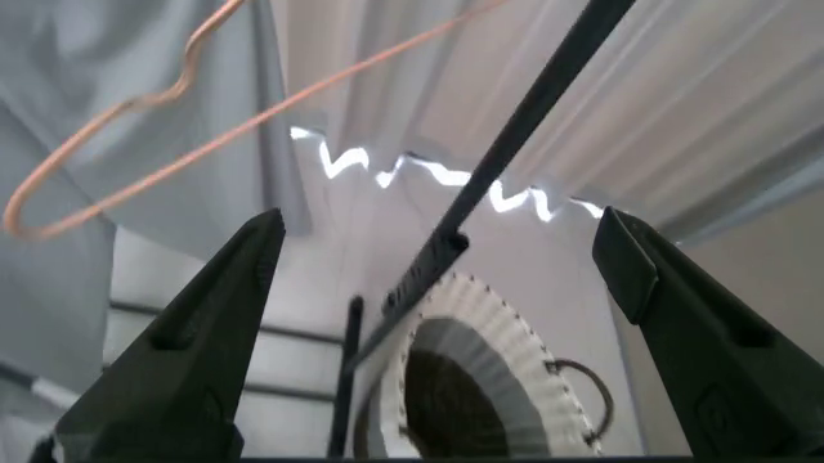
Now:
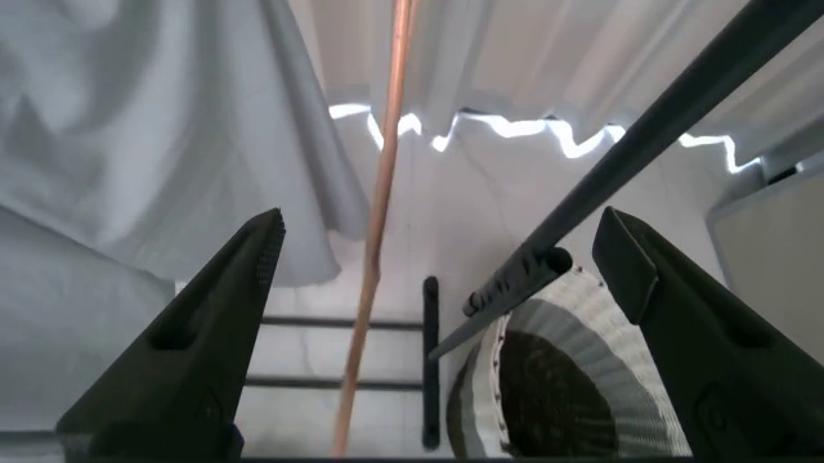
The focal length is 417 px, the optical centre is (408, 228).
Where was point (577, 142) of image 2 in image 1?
[504, 196]
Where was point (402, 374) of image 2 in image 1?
[316, 386]
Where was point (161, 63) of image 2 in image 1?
[165, 24]
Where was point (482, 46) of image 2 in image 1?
[431, 98]
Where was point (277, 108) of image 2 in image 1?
[248, 90]
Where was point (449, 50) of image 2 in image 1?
[402, 95]
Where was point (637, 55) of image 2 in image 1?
[558, 130]
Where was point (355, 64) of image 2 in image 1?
[317, 94]
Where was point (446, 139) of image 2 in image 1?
[389, 176]
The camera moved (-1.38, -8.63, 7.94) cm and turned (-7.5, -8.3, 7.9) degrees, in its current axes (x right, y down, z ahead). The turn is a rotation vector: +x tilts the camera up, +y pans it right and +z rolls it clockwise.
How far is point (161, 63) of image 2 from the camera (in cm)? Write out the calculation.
Match in image 1: (165, 24)
Lens distortion: small
With the camera's turn undone = (165, 24) rotated by (7.5, 8.3, -7.9) degrees = (199, 3)
Parallax in y = 3 - 63 = -60 px
Pixels from centre = 3 - 228 = -225 px
Depth = (focal length × move down - pixels from centre × move ahead) / parallax = (417 × (-8.63) - (-225) × 7.94) / (-60) = (-3598.71 - (-1786.5)) / (-60) = -1812.21 / (-60) = 30.2 cm
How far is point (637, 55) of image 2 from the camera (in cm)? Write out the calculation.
Match in image 1: (558, 130)
Lens distortion: small
With the camera's turn undone = (558, 130) rotated by (7.5, 8.3, -7.9) degrees = (618, 35)
Parallax in y = 35 - 55 = -20 px
Pixels from centre = 35 - 228 = -193 px
Depth = (focal length × move down - pixels from centre × move ahead) / parallax = (417 × (-8.63) - (-193) × 7.94) / (-20) = (-3598.71 - (-1532.42)) / (-20) = -2066.29 / (-20) = 103.3 cm
